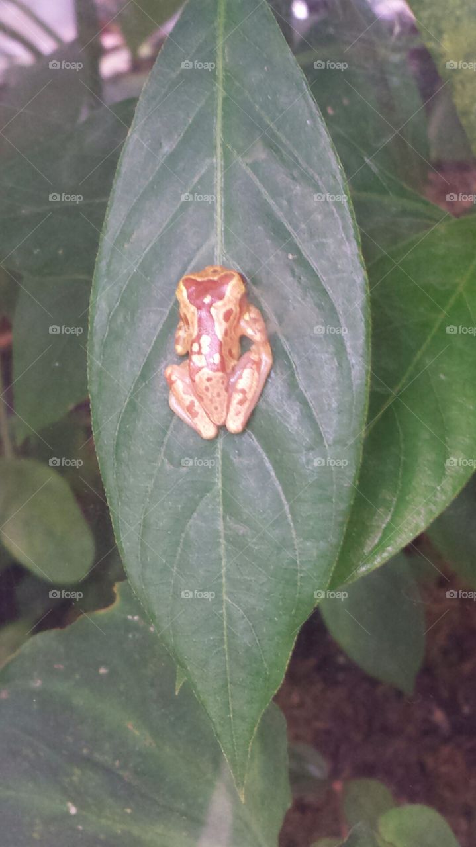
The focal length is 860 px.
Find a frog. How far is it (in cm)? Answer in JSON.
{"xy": [217, 353], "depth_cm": 13.1}
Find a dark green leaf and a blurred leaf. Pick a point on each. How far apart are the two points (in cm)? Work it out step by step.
Dark green leaf: at (380, 623), depth: about 17.9 cm
Blurred leaf: at (49, 350), depth: about 18.0 cm
Offset across the image: about 9.0 cm
Depth offset = 18.0 - 17.9 = 0.1 cm
Distance = sqrt(offset across the image^2 + depth offset^2) = sqrt(9.0^2 + 0.1^2) = 9.0 cm
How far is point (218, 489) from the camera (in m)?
0.119
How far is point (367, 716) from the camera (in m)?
0.191
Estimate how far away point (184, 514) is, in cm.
12.0
